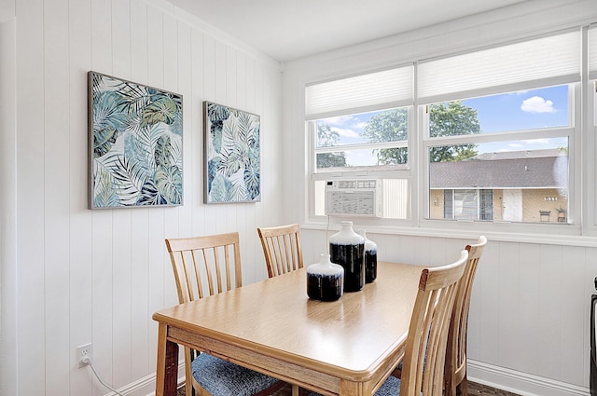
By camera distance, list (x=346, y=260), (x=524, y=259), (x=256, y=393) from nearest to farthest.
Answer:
1. (x=256, y=393)
2. (x=346, y=260)
3. (x=524, y=259)

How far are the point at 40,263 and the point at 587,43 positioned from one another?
10.9 feet

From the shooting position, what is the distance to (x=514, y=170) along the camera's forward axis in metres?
2.45

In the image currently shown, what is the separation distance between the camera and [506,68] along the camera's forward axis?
2.44m

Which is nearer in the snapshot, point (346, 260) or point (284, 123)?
point (346, 260)

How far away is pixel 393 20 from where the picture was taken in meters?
2.59

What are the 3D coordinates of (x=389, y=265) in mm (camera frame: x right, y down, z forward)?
(643, 475, 2520)

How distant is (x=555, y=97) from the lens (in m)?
2.32

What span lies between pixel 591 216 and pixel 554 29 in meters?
1.20

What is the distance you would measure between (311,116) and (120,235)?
1.96 metres

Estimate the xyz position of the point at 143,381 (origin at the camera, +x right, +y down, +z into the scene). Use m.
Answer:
(-0.98, 1.15, 2.24)

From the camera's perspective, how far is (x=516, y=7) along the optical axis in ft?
7.78

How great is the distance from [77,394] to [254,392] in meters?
1.11

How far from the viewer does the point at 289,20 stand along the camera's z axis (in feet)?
8.49

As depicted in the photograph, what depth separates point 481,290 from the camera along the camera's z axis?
2461mm

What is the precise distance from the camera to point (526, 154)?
2.41 m

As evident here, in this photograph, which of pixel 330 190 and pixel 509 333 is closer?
pixel 509 333

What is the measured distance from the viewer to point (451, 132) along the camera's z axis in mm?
2684

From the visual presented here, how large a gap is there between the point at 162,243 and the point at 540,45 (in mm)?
2807

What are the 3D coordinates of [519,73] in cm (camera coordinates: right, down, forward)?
(148, -84, 239)

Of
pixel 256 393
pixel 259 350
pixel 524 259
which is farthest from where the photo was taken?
pixel 524 259

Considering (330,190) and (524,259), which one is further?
(330,190)

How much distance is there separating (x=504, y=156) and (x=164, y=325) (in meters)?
2.37
